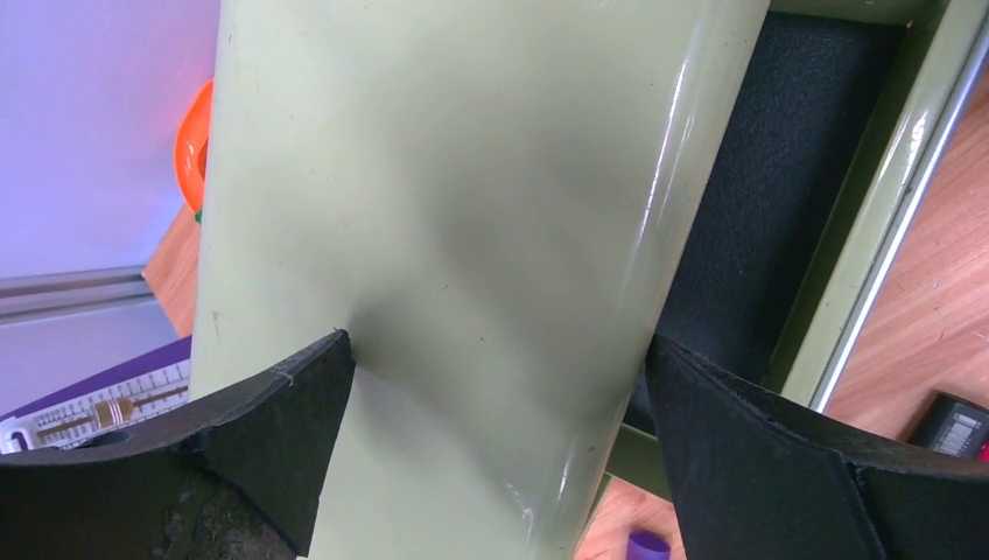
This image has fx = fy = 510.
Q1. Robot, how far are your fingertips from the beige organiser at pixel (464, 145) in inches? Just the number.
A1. 2.3

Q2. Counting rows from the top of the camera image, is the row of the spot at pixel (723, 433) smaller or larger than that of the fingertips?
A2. larger

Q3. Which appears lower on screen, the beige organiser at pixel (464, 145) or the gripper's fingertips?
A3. the gripper's fingertips

